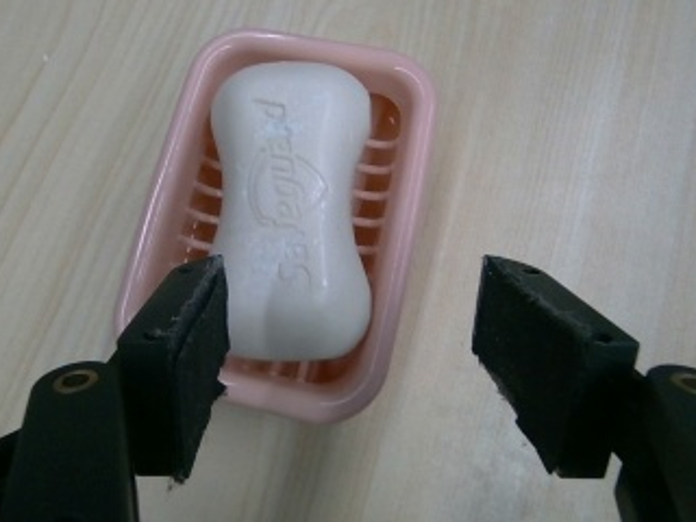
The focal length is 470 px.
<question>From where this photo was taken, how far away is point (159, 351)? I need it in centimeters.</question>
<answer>6.6</answer>
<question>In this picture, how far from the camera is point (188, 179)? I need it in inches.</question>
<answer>6.1</answer>
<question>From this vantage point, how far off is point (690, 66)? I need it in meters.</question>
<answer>0.196</answer>
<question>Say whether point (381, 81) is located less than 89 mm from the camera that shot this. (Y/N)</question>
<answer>N.</answer>
